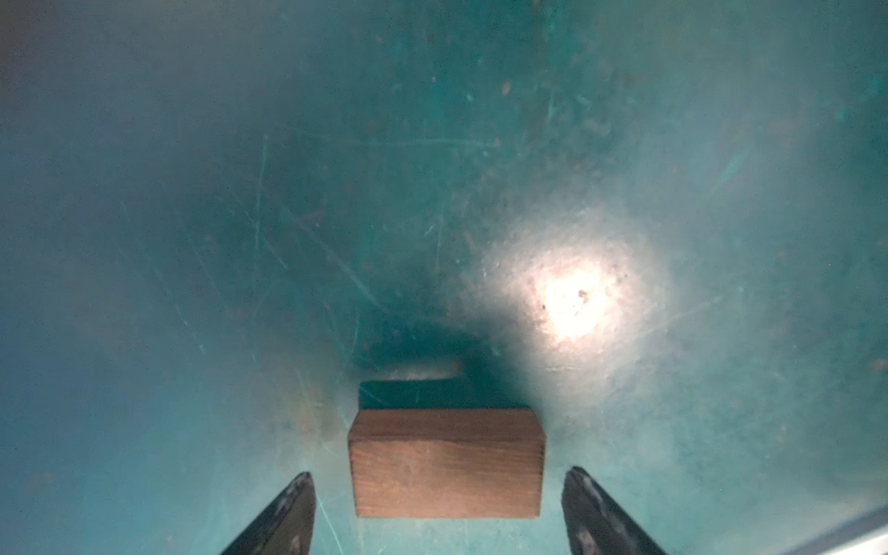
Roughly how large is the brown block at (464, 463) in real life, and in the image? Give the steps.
Real span ≈ 5.9 cm
Edge pixels: (350, 463), (543, 463)
Apparent span = 543 - 350 = 193 px
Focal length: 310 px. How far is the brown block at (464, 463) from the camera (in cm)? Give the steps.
Distance from the camera = focal length * real span / apparent span = 310 * 5.9 / 193 = 9.5 cm
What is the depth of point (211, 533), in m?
0.124
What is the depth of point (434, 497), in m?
0.099
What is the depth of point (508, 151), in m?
0.083
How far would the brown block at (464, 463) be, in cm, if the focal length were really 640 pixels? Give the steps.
Distance from the camera = focal length * real span / apparent span = 640 * 5.9 / 193 = 19.6 cm
